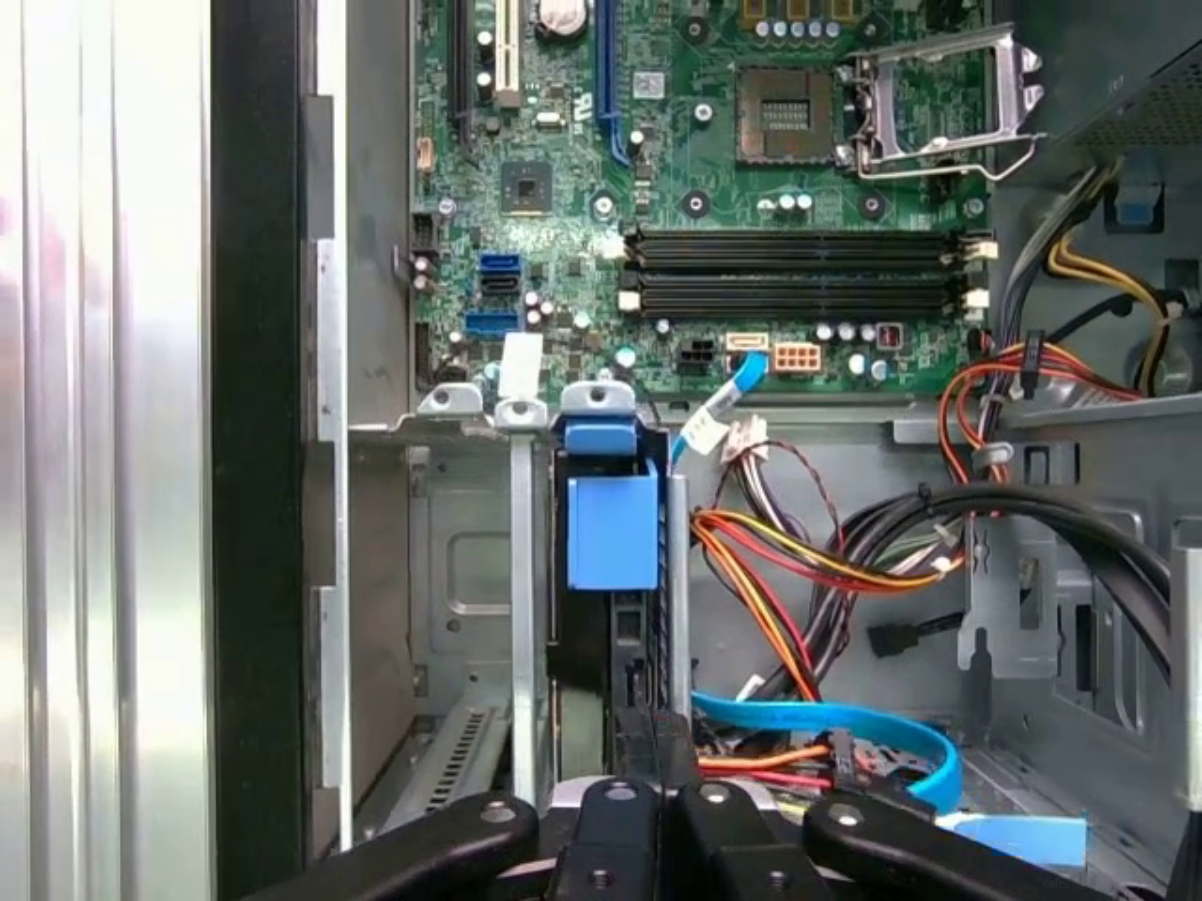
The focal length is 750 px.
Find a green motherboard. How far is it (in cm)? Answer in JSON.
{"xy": [665, 122], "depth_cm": 31.6}
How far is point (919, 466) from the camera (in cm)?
32.8
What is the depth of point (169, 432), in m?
0.331
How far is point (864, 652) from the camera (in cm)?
33.1
